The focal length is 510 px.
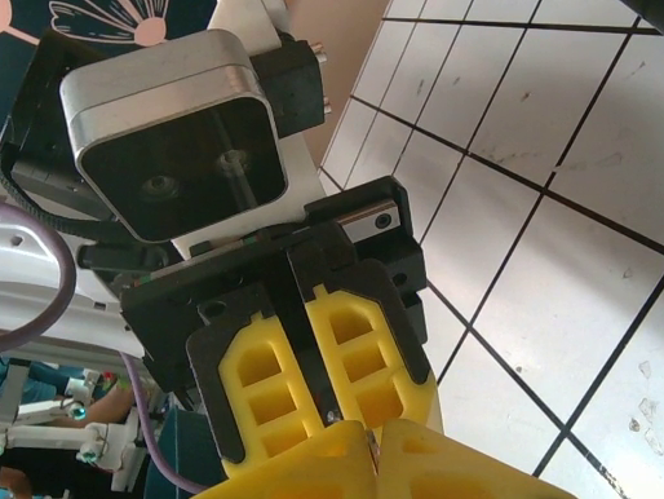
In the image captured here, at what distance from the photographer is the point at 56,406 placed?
1.243 meters

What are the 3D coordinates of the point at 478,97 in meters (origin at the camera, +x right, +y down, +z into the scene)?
(0.116, -0.120, 0.398)

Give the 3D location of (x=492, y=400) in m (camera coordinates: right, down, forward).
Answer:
(0.096, 0.090, 0.298)

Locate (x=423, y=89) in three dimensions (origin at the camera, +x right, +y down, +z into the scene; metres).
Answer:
(0.088, -0.153, 0.488)

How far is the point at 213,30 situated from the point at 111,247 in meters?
0.179

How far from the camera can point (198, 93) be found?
0.112 meters

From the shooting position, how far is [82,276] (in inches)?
11.25

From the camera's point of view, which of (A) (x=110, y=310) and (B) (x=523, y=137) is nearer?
(B) (x=523, y=137)

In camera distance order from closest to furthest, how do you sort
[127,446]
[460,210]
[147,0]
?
[460,210]
[147,0]
[127,446]

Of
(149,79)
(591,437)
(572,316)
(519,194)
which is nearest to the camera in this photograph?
(149,79)

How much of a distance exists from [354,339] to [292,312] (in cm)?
3.5

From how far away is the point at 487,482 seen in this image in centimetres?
6.6

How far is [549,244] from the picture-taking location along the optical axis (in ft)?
0.956

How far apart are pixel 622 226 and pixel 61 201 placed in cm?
26.6

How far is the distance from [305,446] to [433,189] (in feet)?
1.192

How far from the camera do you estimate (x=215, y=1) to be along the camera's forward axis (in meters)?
0.648

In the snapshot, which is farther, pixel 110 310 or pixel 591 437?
pixel 110 310

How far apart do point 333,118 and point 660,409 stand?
567 mm

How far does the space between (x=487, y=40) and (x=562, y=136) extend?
144 millimetres

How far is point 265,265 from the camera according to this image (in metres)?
0.159

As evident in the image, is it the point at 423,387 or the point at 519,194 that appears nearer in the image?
the point at 423,387

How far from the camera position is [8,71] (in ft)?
2.059

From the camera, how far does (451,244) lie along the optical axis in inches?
14.89
